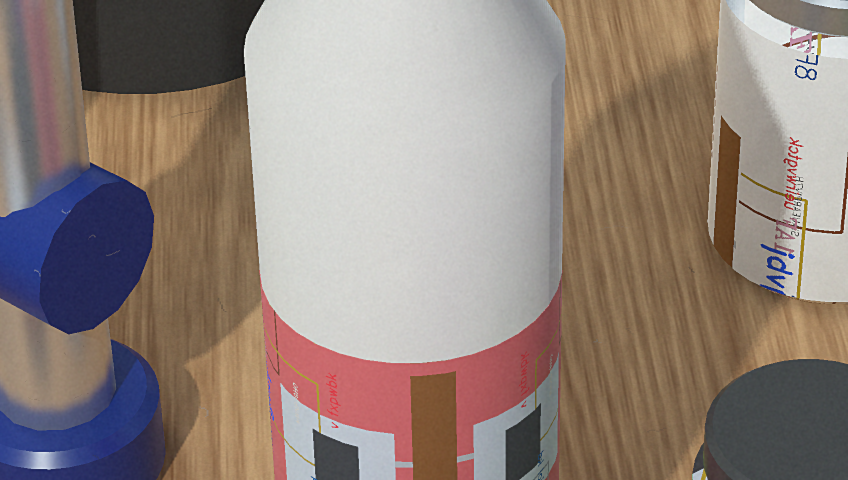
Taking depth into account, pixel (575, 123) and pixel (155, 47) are 17.4 cm apart.
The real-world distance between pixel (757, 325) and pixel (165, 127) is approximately 26.2 cm.
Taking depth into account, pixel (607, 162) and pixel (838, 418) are 35.7 cm apart.
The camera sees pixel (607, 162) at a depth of 109.2 cm.
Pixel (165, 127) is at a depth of 111.6 cm.
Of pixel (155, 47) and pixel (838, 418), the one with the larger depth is pixel (155, 47).
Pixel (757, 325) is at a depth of 101.3 cm.
